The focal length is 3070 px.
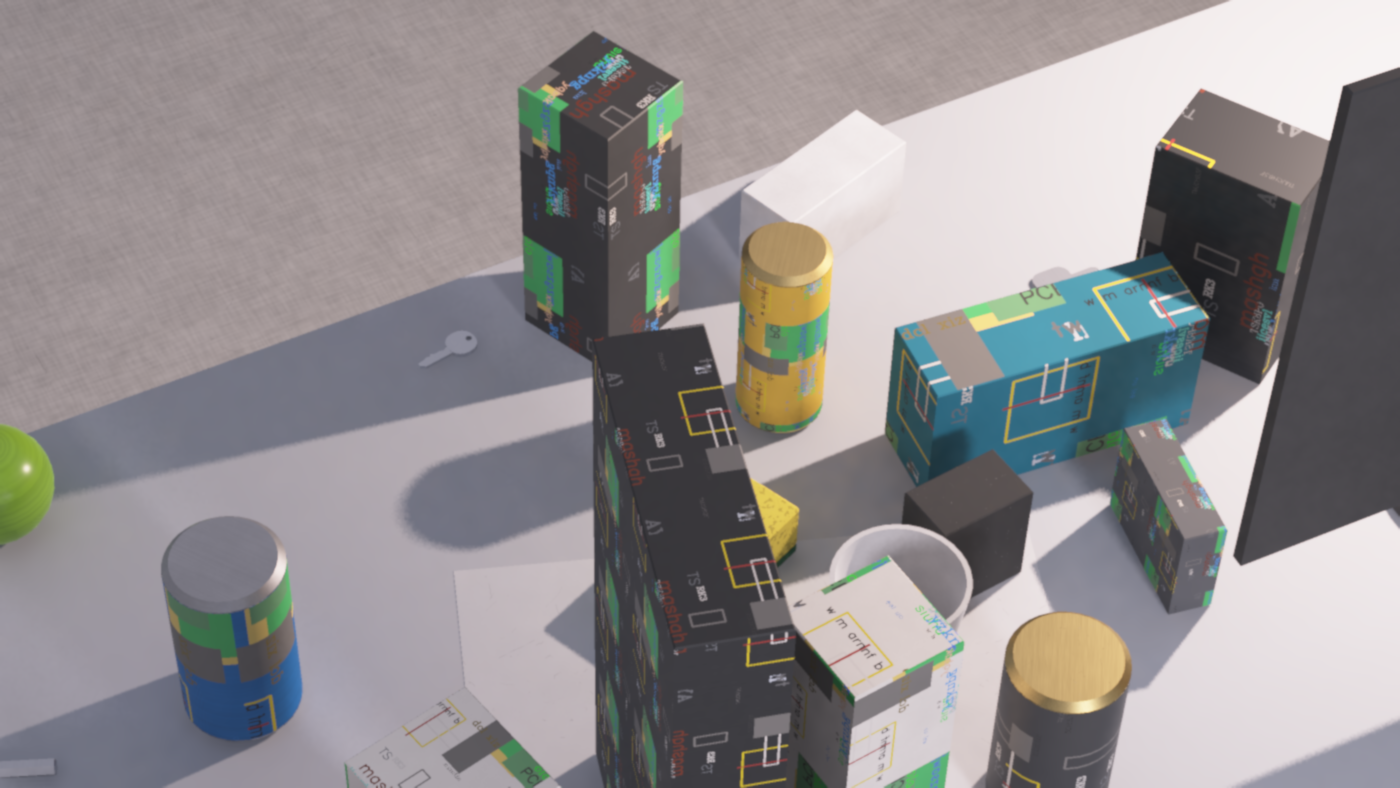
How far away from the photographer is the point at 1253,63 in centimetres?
208.9

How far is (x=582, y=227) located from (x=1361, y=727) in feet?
1.742

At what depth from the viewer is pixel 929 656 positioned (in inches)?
58.88

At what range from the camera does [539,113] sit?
5.806ft

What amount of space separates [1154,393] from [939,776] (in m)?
0.348

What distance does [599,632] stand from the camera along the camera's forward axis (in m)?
1.590

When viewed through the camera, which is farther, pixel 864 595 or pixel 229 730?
pixel 229 730

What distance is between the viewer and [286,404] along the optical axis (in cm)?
186.2

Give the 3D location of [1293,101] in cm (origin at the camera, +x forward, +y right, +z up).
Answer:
(206.4, 39.9, 19.6)

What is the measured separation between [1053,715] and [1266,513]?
165 millimetres

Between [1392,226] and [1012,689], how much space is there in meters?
0.307

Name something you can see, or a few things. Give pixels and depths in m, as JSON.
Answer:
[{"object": "box", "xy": [1167, 516], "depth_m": 1.732}]

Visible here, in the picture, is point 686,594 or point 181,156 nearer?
point 686,594

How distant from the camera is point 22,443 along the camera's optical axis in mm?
1758

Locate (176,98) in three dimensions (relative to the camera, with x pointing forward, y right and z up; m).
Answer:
(3.004, -0.512, 0.289)

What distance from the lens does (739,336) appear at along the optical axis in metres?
1.816

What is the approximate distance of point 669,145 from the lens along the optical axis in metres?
1.801

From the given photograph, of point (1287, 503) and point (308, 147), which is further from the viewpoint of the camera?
point (308, 147)
